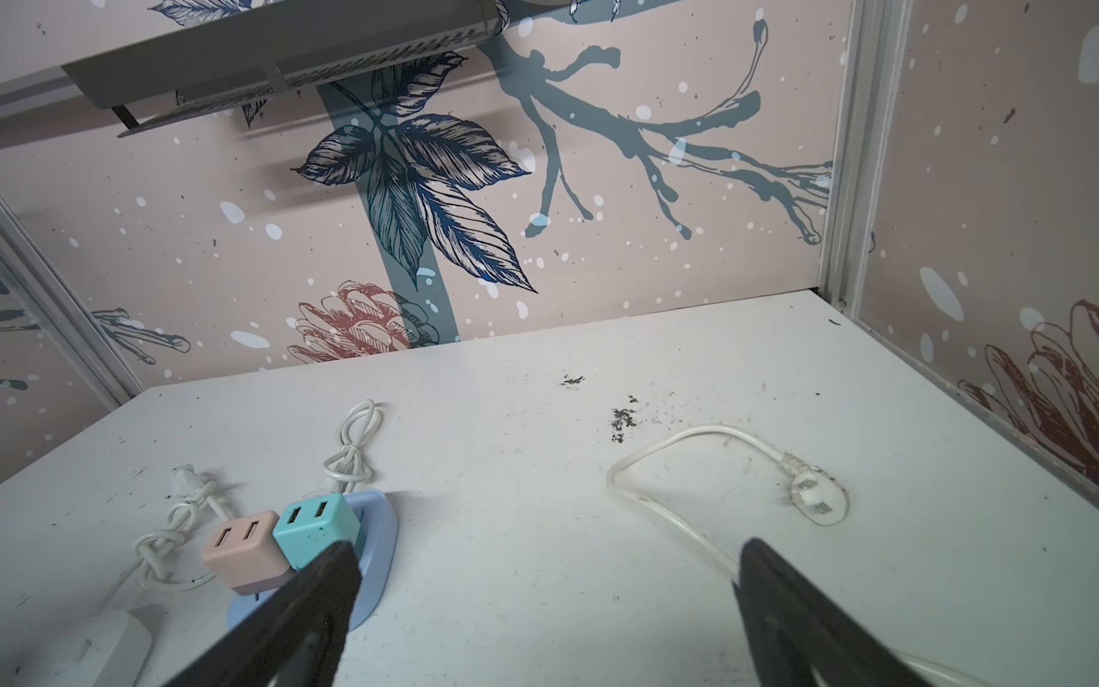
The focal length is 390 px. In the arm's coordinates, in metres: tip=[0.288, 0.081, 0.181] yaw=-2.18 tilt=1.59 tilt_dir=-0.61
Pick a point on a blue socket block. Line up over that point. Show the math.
Blue socket block: at (318, 521)
Where the gripper would land: below the image
Error right in the image ≈ -0.168 m
Error up in the image ≈ 0.116 m
Image right, in the arm's axes = (cos(yaw), sin(yaw)) = (cos(-2.18), sin(-2.18)) = (-0.572, -0.820)
Image up, in the arm's axes = (-sin(yaw), cos(yaw)) = (0.820, -0.572)
Move = error right × image right + error up × image up = -0.168 × (-0.572, -0.820) + 0.116 × (0.820, -0.572) = (0.191, 0.071) m
Target = tip + move = (0.288, 0.081) + (0.191, 0.071) = (0.479, 0.152) m
Length of the move = √(0.191² + 0.071²) = 0.204 m
Lined up before moving (within 0.02 m)? 0.204 ≥ 0.02, so no
